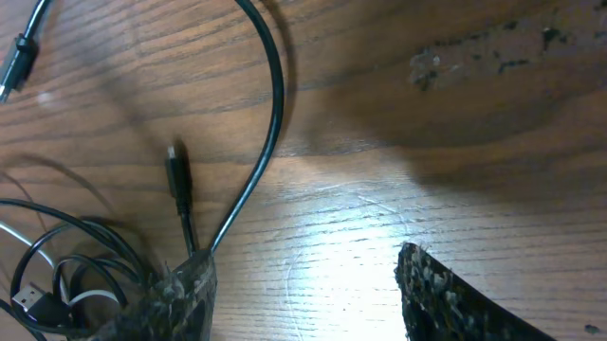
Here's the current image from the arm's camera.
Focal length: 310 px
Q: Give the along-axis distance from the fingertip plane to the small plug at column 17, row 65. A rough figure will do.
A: approximately 12 centimeters
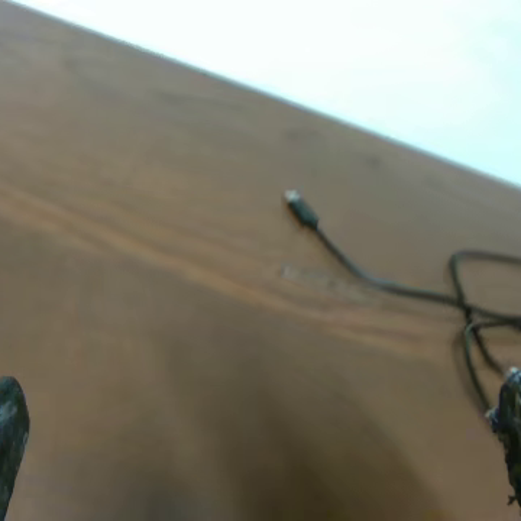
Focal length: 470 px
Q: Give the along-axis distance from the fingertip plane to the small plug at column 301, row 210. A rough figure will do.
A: approximately 30 centimeters
